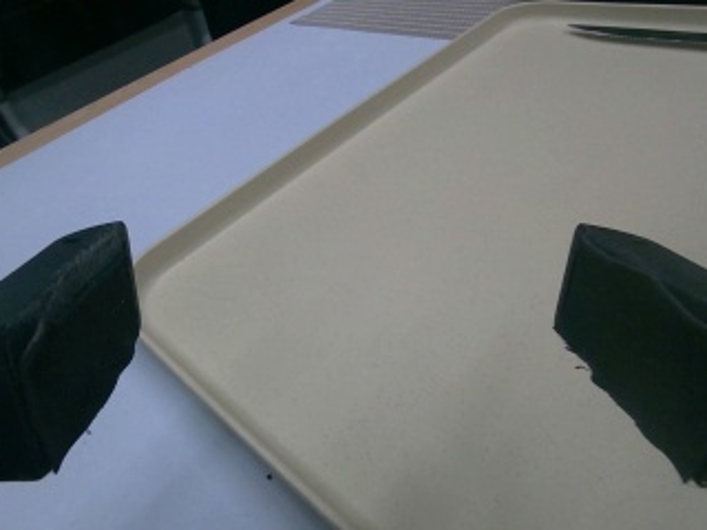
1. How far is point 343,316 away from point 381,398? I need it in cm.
Approximately 4 cm.
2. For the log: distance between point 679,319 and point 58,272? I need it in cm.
Straight line: 9 cm.
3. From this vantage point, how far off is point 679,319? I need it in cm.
Roughly 7 cm from the viewpoint.
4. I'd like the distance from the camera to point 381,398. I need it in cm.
The camera is 17 cm from point 381,398.
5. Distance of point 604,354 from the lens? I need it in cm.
Looks like 9 cm.
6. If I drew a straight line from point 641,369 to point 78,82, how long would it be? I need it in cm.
About 185 cm.
